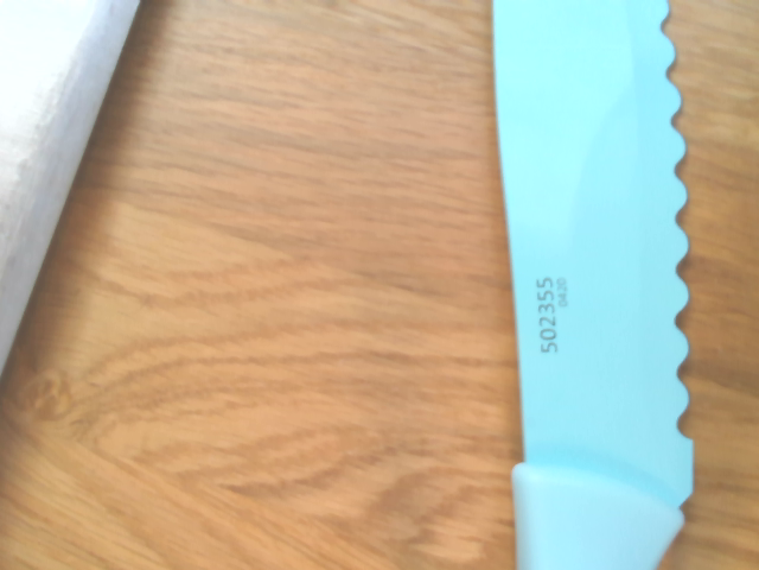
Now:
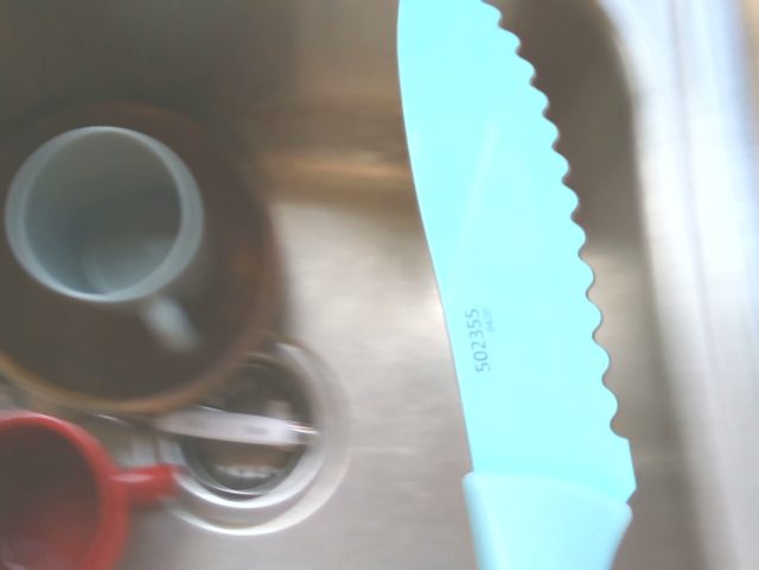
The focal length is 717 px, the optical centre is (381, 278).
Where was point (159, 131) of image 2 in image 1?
out of view
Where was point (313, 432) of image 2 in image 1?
out of view
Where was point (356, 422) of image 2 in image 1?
out of view
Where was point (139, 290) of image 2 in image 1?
out of view
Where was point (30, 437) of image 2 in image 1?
out of view
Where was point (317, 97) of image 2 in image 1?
out of view
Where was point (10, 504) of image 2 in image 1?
out of view
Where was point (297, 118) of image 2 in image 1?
out of view
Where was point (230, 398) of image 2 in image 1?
out of view
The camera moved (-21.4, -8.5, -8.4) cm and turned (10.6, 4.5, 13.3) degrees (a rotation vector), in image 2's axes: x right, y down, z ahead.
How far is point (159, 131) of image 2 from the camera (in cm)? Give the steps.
In image 1: out of view, so can't triangulate
Estimated depth ≈ 42.5 cm
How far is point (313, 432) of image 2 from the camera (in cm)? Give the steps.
In image 1: out of view, so can't triangulate
Estimated depth ≈ 40.9 cm
